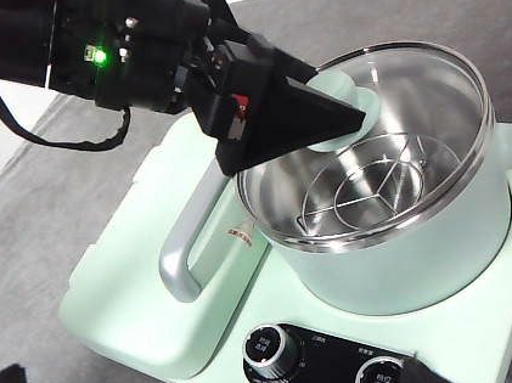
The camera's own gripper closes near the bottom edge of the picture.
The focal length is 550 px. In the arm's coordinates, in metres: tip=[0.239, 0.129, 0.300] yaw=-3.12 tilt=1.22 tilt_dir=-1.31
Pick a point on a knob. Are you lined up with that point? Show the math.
Knob: pixel (271, 354)
Where the gripper would land if lowered vertically: below the image
Gap right in the image ≈ -0.073 m
Gap up in the image ≈ 0.140 m
Image right, in the arm's axes = (cos(yaw), sin(yaw)) = (cos(-3.12), sin(-3.12)) = (-1.000, -0.022)
Image up, in the arm's axes = (-sin(yaw), cos(yaw)) = (0.022, -1.000)
Move = gap right × image right + gap up × image up = -0.073 × (-1.000, -0.022) + 0.140 × (0.022, -1.000) = (0.076, -0.138) m
New position = tip + move = (0.239, 0.129) + (0.076, -0.138) = (0.315, -0.009) m
Distance to move = √(0.076² + (-0.138)²) = 0.158 m
Lined up (within 0.02 m)? 0.158 ≥ 0.02, so no
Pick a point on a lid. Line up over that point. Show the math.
Lid: pixel (342, 195)
Where the gripper would land if lowered vertically: below the image
Gap right in the image ≈ 0.003 m
Gap up in the image ≈ 0.228 m
Image right, in the arm's axes = (cos(yaw), sin(yaw)) = (cos(-3.12), sin(-3.12)) = (-1.000, -0.022)
Image up, in the arm's axes = (-sin(yaw), cos(yaw)) = (0.022, -1.000)
Move = gap right × image right + gap up × image up = 0.003 × (-1.000, -0.022) + 0.228 × (0.022, -1.000) = (0.002, -0.228) m
New position = tip + move = (0.239, 0.129) + (0.002, -0.228) = (0.241, -0.099) m
Distance to move = √(0.002² + (-0.228)²) = 0.228 m
Lined up already (within 0.02 m)? 0.228 ≥ 0.02, so no
